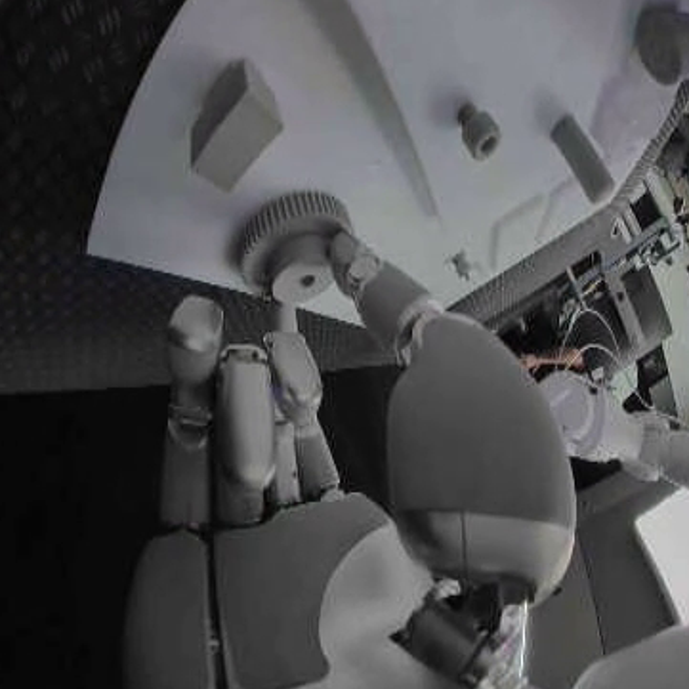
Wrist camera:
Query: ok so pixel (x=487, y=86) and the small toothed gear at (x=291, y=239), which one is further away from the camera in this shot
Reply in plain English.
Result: Checking pixel (x=487, y=86) against the small toothed gear at (x=291, y=239), the farther from the camera turns out to be the small toothed gear at (x=291, y=239).
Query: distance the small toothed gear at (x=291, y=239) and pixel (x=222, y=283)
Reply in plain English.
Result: The distance separating the small toothed gear at (x=291, y=239) and pixel (x=222, y=283) is roughly 52 mm.
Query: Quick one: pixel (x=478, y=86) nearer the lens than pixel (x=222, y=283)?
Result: Yes.
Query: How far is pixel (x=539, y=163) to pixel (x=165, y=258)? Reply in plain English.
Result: The straight-line distance between pixel (x=539, y=163) and pixel (x=165, y=258) is 208 mm.
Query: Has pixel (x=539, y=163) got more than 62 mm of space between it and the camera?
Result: Yes.
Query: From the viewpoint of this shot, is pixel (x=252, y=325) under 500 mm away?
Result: Yes.
